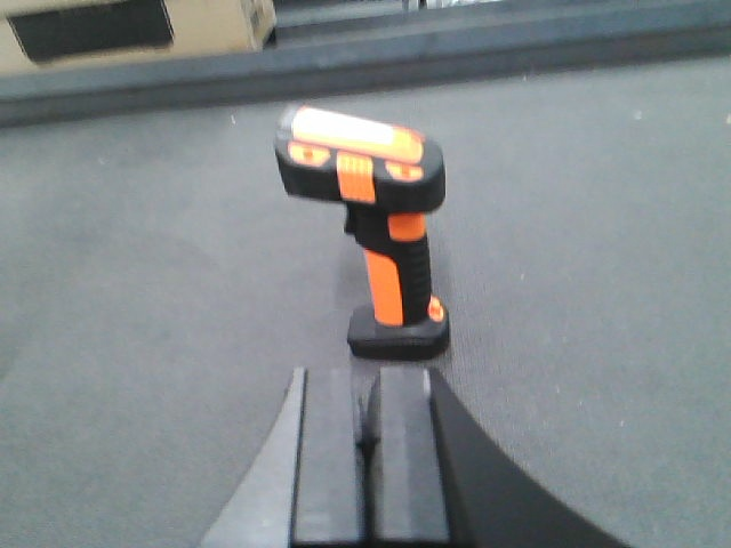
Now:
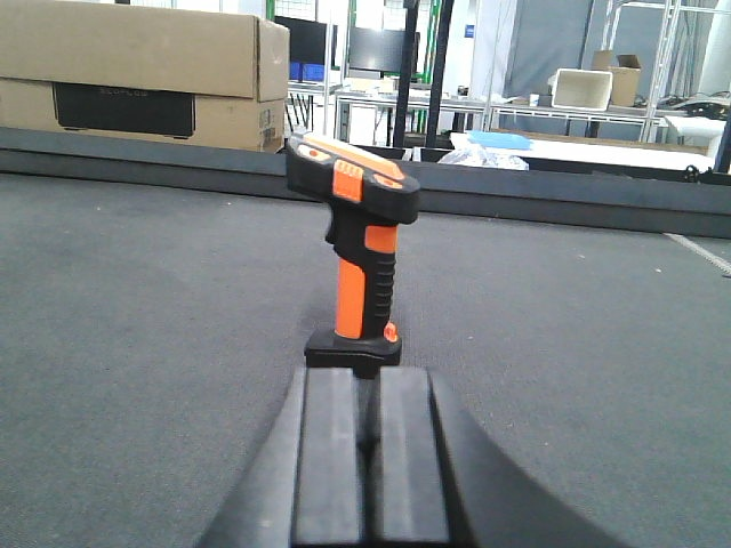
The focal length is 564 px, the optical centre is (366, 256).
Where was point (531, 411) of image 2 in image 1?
[601, 377]
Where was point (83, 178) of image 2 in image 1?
[77, 117]
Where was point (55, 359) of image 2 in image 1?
[102, 393]
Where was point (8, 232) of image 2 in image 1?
[19, 217]
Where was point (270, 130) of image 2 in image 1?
[256, 14]
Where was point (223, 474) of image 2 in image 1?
hidden
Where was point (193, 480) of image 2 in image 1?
hidden
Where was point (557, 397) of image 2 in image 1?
[628, 351]
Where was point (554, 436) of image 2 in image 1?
[630, 410]
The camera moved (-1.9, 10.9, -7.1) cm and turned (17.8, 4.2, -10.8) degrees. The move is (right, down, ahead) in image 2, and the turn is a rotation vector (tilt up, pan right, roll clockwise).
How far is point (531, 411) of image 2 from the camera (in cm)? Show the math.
Same point in image 1: (601, 377)
Lens distortion: small
Without the rotation = (601, 377) rotated by (-17.8, -4.2, 10.8) degrees = (535, 618)
Disparity in y = 618 − 411 = 207 px
Pixels from centre = 618 − 256 = 362 px
Depth = (focal length × move down − pixels from centre × move ahead) ÷ disparity = (564 × 10.9 − 362 × (-7.1)) ÷ 207 = (6147.6 − (-2570.2)) ÷ 207 = 8717.8 ÷ 207 = 42.1 cm
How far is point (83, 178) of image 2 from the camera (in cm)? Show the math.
Same point in image 1: (77, 117)
Lens distortion: small
Without the rotation = (77, 117) rotated by (-17.8, -4.2, 10.8) degrees = (51, 237)
Disparity in y = 237 − 178 = 59 px
Pixels from centre = 237 − 256 = -19 px
Depth = (focal length × move down − pixels from centre × move ahead) ÷ disparity = (564 × 10.9 − (-19) × (-7.1)) ÷ 59 = (6147.6 − 134.9) ÷ 59 = 6012.7 ÷ 59 = 101.9 cm
